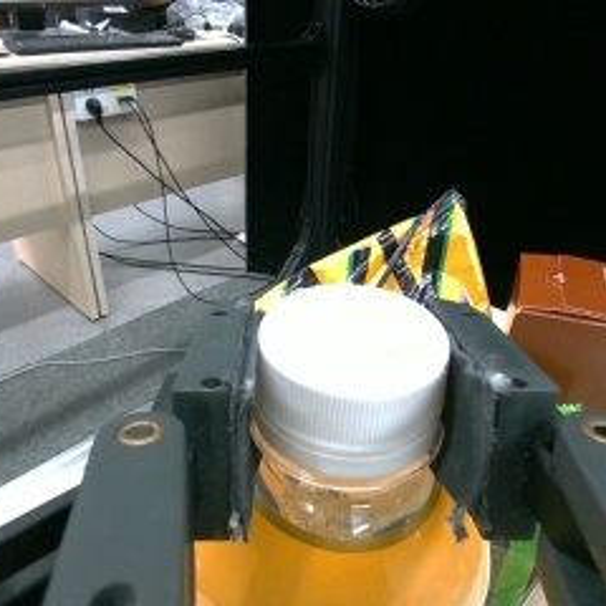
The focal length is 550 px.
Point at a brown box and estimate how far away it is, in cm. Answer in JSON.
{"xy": [579, 326], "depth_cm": 21.2}
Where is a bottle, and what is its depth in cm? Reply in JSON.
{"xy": [352, 544], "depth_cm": 7.6}
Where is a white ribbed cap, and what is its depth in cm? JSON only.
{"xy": [352, 392], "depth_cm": 6.7}
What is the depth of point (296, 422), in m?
0.071
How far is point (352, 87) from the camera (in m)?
1.267
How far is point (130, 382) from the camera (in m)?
1.448
